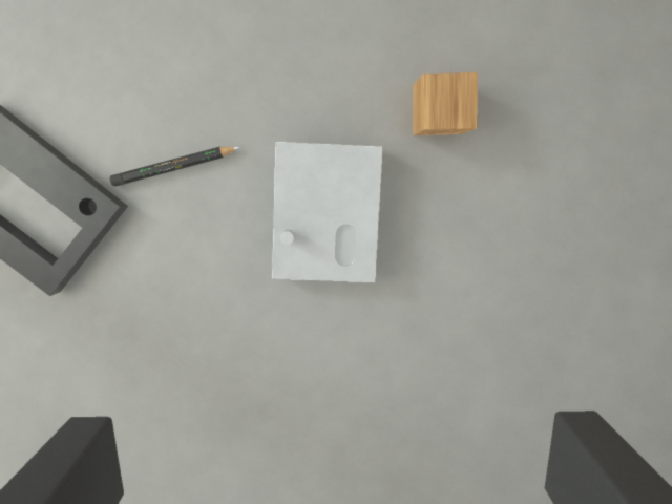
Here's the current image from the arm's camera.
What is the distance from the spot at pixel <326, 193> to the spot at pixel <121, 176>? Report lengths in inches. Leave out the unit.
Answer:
6.8
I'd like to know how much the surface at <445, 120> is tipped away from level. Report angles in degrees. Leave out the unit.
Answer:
0
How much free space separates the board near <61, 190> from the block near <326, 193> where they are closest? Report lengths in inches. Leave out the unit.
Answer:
5.0
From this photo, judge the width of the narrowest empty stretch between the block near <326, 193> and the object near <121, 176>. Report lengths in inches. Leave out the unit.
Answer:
1.3
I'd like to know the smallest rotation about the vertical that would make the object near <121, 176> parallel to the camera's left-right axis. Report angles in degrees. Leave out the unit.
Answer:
15
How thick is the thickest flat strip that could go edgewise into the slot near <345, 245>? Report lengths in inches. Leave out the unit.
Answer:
0.7
